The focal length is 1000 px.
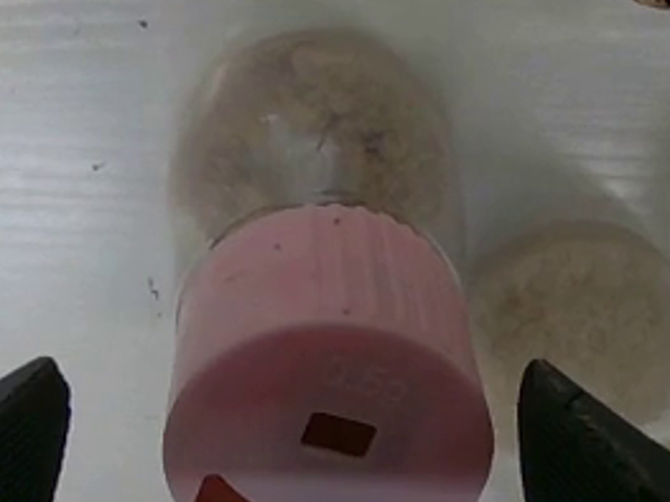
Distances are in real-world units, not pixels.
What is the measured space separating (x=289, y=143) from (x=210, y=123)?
0.019 metres

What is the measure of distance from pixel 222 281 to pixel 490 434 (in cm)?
4.4

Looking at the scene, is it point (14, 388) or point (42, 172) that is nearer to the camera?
point (14, 388)

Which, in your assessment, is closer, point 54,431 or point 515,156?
point 54,431

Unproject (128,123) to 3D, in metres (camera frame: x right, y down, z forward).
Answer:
(-0.047, -0.029, 0.227)

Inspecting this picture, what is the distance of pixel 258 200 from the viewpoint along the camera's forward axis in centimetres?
23.3

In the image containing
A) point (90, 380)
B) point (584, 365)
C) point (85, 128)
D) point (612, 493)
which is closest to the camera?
point (612, 493)

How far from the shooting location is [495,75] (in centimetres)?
22.6

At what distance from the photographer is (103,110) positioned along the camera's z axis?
0.740ft

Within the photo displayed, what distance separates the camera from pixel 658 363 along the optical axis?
20.5cm

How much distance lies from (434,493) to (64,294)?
0.134 meters

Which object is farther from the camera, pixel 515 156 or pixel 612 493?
pixel 515 156

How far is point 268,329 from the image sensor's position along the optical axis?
13.1cm

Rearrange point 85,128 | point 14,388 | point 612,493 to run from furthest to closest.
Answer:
point 85,128, point 14,388, point 612,493

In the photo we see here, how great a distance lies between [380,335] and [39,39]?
0.126m

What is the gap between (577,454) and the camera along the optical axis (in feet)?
0.369

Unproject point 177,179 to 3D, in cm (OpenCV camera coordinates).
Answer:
(-3.7, -1.7, 23.4)

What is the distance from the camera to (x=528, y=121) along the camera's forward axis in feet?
0.759

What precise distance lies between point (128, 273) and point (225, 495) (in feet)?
0.372

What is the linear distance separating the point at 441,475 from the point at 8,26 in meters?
0.139

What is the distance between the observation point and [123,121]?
0.745ft

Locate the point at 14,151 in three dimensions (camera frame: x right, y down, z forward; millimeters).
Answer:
(-74, -23, 229)

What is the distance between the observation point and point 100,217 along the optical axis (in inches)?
9.36
